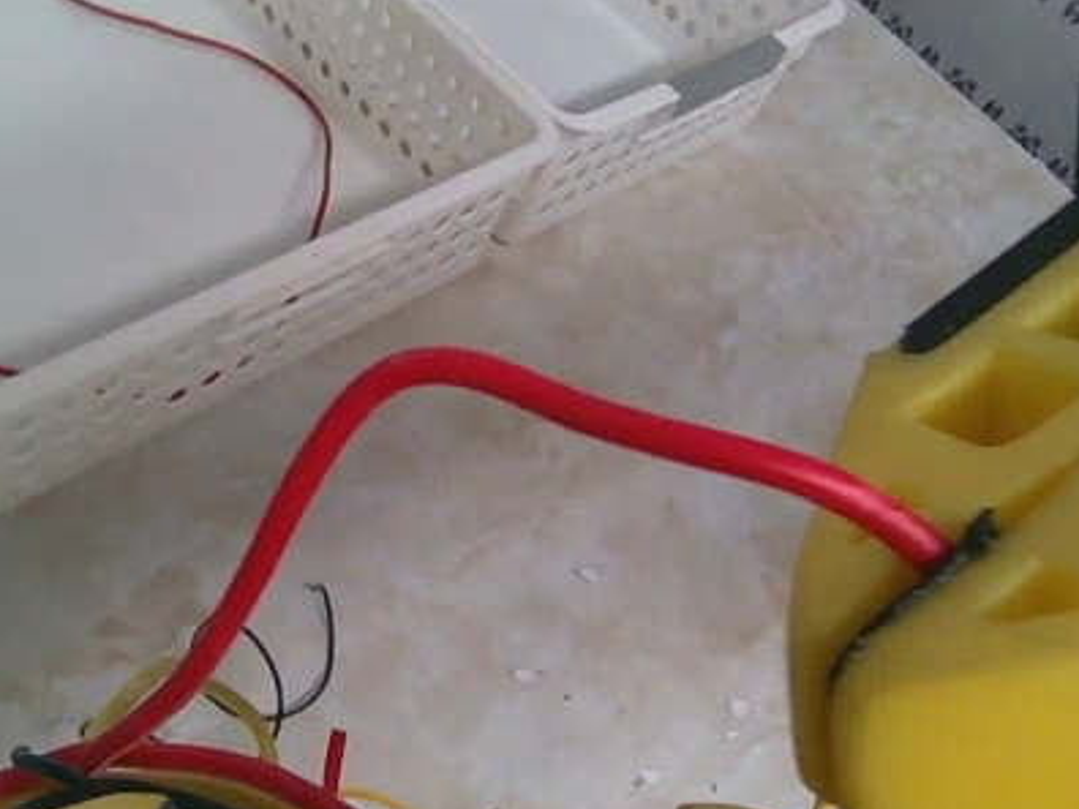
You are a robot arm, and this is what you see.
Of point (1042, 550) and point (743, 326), point (1042, 550) is higher.
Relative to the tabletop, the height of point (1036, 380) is 0.287 m.
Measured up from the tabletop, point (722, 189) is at 0.000 m.
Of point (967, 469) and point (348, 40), point (967, 469) is higher.
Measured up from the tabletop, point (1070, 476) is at 0.291 m.
